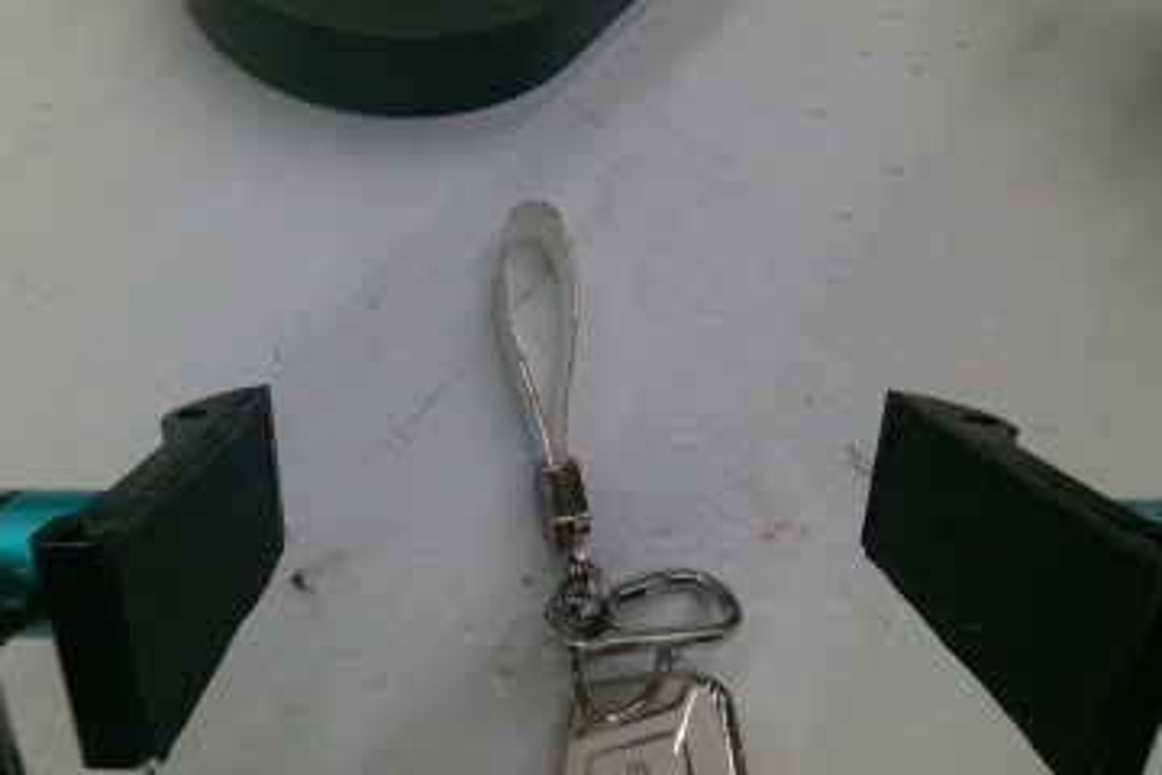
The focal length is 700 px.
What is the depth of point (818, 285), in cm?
21.1
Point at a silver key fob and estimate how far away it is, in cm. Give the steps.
Pixel: (666, 734)
Edge pixels: (572, 721), (734, 721)
Apparent span = 734 − 572 = 162 px
True span ≈ 3.2 cm
Distance from the camera = focal length × true span ÷ apparent span = 700 × 3.2 ÷ 162 = 13.8 cm
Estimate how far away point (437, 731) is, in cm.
15.0
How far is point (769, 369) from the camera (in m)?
0.197
